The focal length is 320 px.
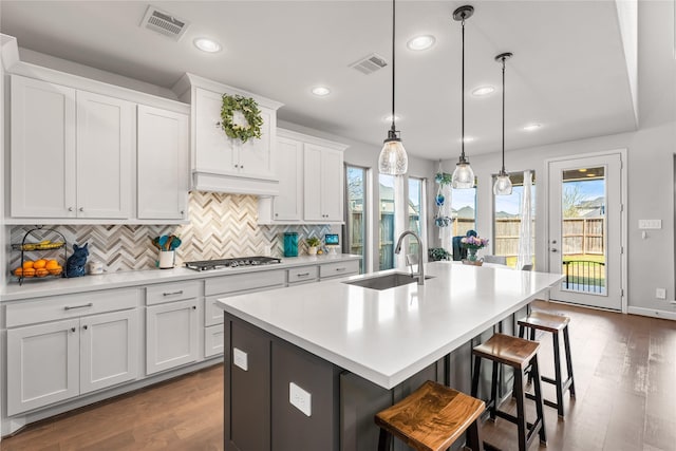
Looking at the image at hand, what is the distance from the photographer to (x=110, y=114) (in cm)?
262

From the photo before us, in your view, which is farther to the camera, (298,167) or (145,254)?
(298,167)

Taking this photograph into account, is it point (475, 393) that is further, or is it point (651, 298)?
point (651, 298)

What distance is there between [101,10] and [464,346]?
3145mm

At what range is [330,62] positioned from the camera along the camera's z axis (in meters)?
2.72

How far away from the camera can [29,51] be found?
2.53 m

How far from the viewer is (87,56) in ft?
8.63

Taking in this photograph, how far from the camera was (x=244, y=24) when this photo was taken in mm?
2213

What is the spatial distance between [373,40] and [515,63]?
1292mm

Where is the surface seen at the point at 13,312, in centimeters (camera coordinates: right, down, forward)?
(-208, 55, 205)

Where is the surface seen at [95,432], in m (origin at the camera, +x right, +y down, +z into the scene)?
(-1.60, 1.37, 2.12)

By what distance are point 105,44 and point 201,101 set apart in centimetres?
78

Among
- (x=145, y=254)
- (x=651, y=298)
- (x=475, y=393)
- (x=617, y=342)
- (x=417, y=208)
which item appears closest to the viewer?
(x=475, y=393)

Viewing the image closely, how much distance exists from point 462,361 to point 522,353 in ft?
1.13

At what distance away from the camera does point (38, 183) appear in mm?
2307

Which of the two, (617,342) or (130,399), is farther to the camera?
(617,342)

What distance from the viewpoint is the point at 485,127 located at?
4.55 meters

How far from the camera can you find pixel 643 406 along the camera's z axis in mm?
2398

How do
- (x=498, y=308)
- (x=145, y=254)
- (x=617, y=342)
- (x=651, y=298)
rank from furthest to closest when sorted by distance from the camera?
(x=651, y=298), (x=617, y=342), (x=145, y=254), (x=498, y=308)

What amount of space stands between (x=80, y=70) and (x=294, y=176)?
86.2 inches

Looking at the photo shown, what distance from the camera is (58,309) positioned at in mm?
2209

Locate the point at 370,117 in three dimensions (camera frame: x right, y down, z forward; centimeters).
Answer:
(41, -137, 409)

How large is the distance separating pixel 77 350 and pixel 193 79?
2.37 m
